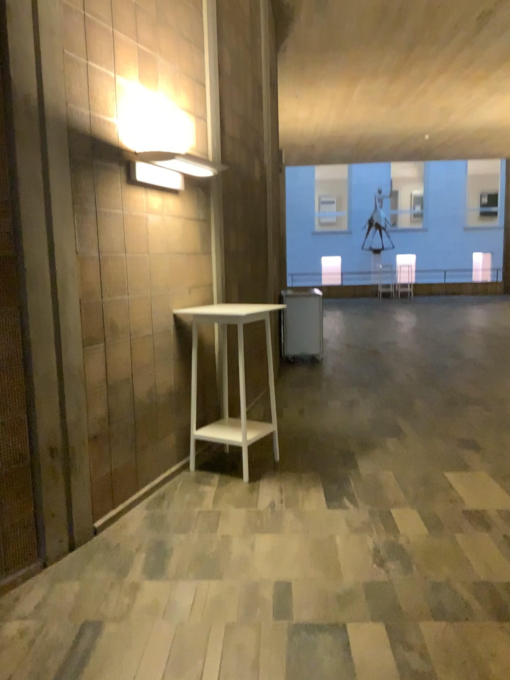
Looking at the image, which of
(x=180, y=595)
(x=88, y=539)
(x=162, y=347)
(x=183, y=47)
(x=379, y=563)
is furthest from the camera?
(x=183, y=47)

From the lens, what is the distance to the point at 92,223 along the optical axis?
311 cm

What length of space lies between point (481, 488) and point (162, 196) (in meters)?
2.78

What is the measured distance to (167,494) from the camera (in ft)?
12.0

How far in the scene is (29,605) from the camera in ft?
8.20

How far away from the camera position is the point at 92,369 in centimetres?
316

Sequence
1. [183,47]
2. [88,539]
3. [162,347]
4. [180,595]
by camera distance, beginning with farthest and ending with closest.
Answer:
[183,47], [162,347], [88,539], [180,595]

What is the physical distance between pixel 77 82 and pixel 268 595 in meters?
2.69

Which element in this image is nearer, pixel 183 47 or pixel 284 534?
pixel 284 534

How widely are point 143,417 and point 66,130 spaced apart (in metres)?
1.76

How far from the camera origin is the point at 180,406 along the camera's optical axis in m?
4.08

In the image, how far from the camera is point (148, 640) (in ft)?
7.41

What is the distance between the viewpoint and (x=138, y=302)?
354 cm

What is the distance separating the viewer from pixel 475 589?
2.54m

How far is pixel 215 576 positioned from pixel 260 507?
75 centimetres

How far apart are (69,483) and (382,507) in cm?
179

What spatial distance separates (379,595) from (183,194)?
2821mm

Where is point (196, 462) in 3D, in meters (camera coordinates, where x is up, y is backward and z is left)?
(-0.95, -4.18, 0.42)

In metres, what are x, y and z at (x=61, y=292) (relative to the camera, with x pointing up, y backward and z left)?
(0.20, -2.86, 0.97)

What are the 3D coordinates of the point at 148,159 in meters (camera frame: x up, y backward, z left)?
(1.09, -3.56, 0.66)

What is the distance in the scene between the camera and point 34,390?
273 centimetres

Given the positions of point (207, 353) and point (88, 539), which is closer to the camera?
point (88, 539)

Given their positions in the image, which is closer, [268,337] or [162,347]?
[162,347]
